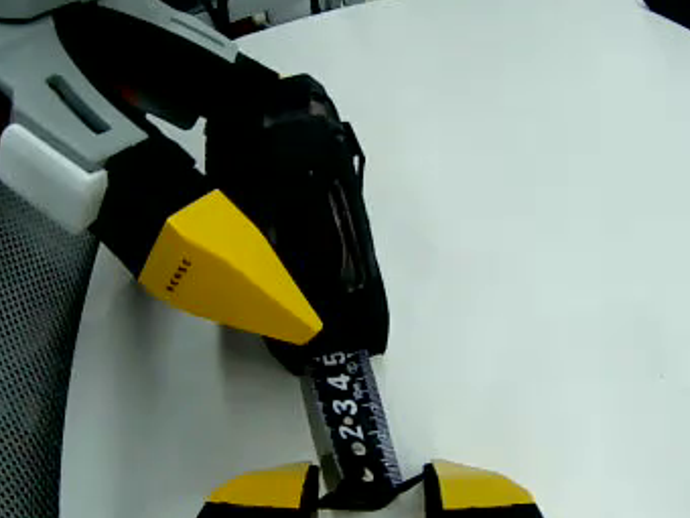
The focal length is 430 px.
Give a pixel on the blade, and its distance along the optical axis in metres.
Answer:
(356,421), 0.124 metres

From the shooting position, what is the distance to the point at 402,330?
158 mm

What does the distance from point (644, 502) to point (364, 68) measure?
322 millimetres

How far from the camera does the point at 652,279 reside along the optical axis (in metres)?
0.146

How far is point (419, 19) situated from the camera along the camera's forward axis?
371mm

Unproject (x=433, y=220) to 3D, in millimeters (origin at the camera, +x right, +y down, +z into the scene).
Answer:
(40, -18, 192)

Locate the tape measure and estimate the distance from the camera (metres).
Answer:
[305,210], 0.116 metres

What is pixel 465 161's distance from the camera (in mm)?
215

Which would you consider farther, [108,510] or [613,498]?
[108,510]

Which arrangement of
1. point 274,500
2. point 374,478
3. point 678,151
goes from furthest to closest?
point 678,151 → point 374,478 → point 274,500

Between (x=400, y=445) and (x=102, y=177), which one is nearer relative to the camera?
(x=102, y=177)

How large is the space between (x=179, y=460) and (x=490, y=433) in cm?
11.1

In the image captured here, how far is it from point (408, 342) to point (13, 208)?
0.769ft

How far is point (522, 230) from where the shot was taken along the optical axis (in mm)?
177

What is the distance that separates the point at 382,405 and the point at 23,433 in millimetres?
177

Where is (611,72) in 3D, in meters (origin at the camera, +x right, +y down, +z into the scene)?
(0.199, -0.142, 0.257)

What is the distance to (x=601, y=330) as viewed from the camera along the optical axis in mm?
139

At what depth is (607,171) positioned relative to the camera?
0.191m

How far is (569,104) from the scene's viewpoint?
9.25 inches
